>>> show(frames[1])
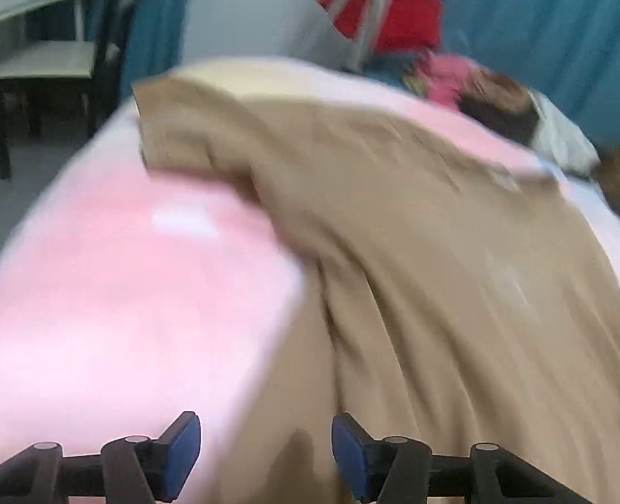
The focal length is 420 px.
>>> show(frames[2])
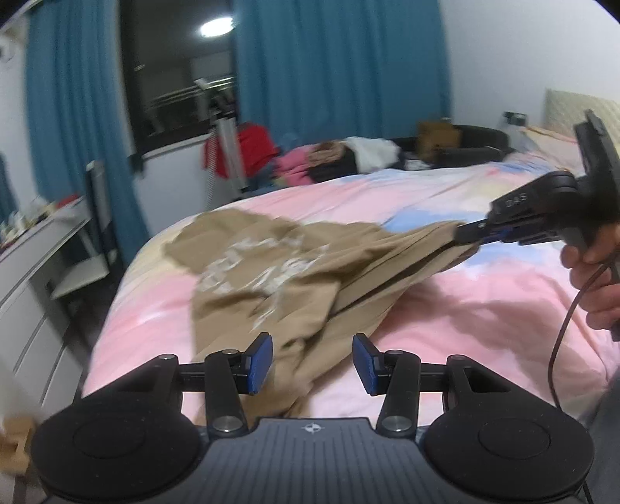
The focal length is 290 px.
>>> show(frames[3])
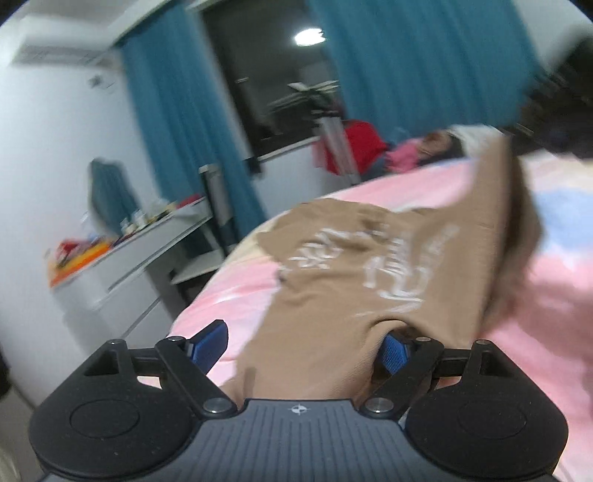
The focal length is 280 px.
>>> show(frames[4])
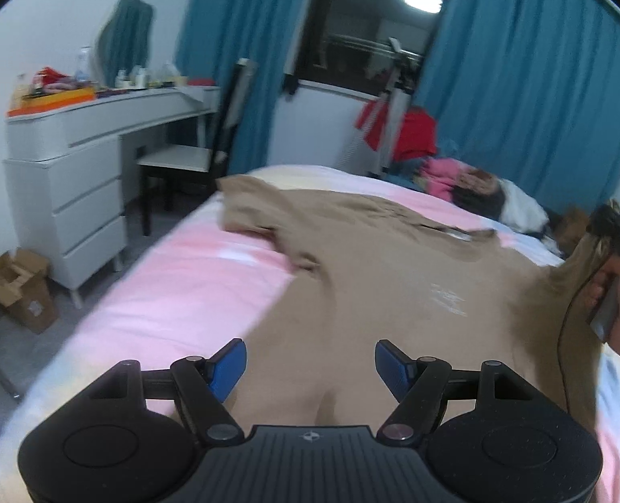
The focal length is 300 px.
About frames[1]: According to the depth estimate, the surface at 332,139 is 41.0 centimeters from the camera.
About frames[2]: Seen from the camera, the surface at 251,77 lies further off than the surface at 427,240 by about 114.4 centimeters.
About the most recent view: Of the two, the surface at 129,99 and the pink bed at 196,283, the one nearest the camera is the pink bed at 196,283.
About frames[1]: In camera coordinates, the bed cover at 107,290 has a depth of 22.5 centimeters.
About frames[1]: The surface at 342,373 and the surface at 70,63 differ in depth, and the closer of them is the surface at 342,373.
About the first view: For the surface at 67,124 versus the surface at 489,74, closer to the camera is the surface at 489,74.
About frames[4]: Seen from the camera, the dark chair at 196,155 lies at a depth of 146.5 centimeters.
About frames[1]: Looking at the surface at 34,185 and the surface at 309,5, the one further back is the surface at 309,5.
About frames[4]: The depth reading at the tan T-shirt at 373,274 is 37.2 centimeters.
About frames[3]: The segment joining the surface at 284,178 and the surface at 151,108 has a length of 121.3 centimeters.
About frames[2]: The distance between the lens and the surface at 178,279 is 50.7 centimeters.
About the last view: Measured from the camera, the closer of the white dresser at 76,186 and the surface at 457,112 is the white dresser at 76,186.
